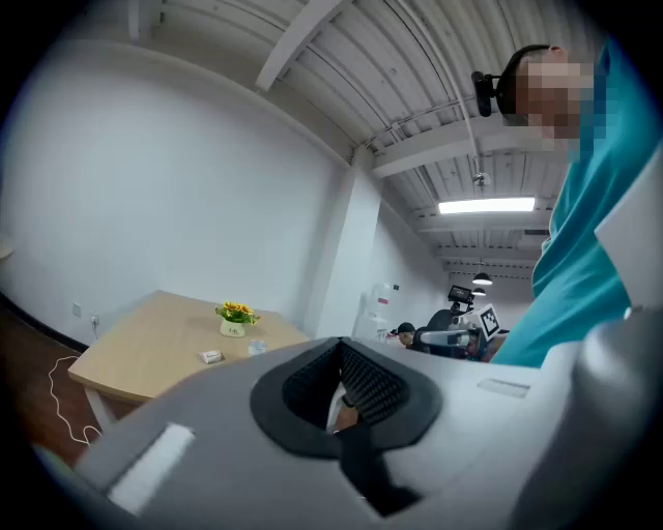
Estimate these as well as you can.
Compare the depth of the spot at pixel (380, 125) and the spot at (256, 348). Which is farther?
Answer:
The spot at pixel (380, 125) is farther.
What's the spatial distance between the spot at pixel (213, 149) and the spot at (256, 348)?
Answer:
They're about 1.48 metres apart.
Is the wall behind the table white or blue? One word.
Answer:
White
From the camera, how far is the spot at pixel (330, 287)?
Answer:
The spot at pixel (330, 287) sits about 1.43 metres away.
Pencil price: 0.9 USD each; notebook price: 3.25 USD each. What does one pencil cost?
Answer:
0.9 USD
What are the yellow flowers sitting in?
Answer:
A small, light-colored pot
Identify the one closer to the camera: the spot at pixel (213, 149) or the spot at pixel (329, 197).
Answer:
the spot at pixel (213, 149)
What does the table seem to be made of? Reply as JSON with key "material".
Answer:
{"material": "wood"}
